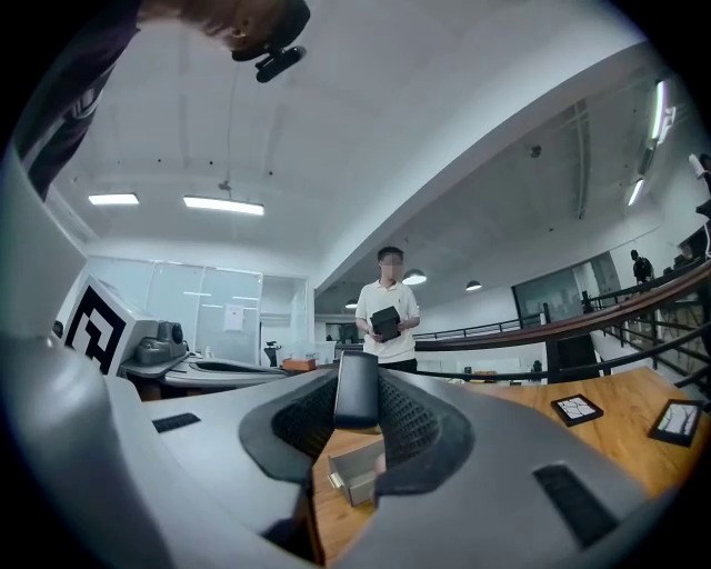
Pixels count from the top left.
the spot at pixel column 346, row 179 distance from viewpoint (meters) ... 2.84
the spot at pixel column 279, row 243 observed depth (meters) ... 3.82
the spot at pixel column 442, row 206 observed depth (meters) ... 3.37
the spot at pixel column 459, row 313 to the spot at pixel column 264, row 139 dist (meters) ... 7.97
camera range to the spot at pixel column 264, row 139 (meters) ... 2.04
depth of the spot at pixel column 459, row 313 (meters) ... 6.27
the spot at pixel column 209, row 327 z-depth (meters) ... 2.63
